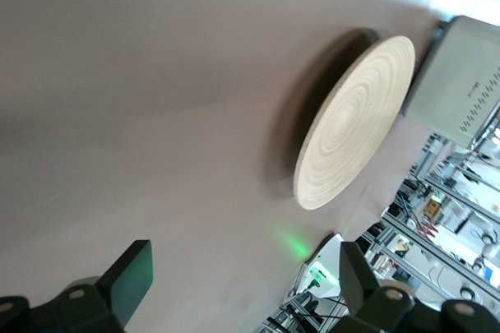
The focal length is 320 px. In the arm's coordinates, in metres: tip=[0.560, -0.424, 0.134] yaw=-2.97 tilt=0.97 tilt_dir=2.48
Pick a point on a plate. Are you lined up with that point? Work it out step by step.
Plate: pixel (357, 114)
Where the gripper would land if lowered vertically: (118, 133)
Offset right in the image ≈ 0.353 m
Offset up in the image ≈ -0.174 m (measured parallel to the ground, though from here the point appears above the landing spot)
Image right, in the arm's axes = (cos(yaw), sin(yaw)) = (cos(-2.97), sin(-2.97)) = (-0.985, -0.171)
Image up, in the arm's axes = (-sin(yaw), cos(yaw)) = (0.171, -0.985)
Move = offset right × image right + offset up × image up = 0.353 × (-0.985, -0.171) + (-0.174) × (0.171, -0.985) = (-0.377, 0.111) m
Target = tip + move = (0.560, -0.424) + (-0.377, 0.111) = (0.183, -0.313) m
Length of the move = √((-0.377)² + 0.111²) = 0.393 m
Lined up (within 0.02 m)? 0.393 ≥ 0.02, so no
